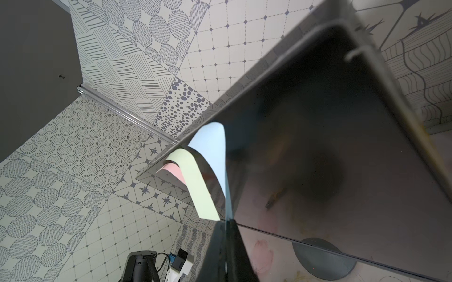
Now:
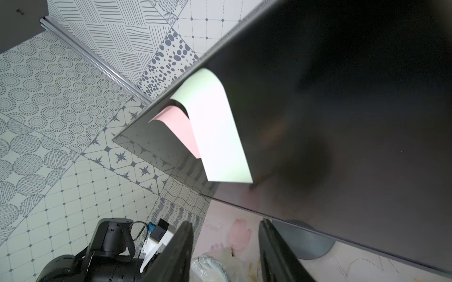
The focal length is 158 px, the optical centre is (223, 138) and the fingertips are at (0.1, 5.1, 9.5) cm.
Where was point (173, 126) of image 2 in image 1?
[176, 174]
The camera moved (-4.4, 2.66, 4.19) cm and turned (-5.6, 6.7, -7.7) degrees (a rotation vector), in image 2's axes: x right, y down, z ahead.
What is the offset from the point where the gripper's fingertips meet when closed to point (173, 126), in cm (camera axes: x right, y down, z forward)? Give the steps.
In image 1: (176, 174)
Lens distortion: small, but non-square pixels can throw off triangulation
Depth by eye ≈ 17.2 cm
Right of the camera = (x − centre x) × depth ÷ focal length = (173 − 223) × 17.2 ÷ 158 = -5.4 cm
Down from the camera = (y − centre y) × depth ÷ focal length = (126 − 138) × 17.2 ÷ 158 = -1.3 cm
Offset = (right, down, depth) − fingertips = (-5.4, -1.3, 17.2) − (0.1, 5.1, 9.5) = (-5.5, -6.4, 7.7) cm
Between the fingers? no
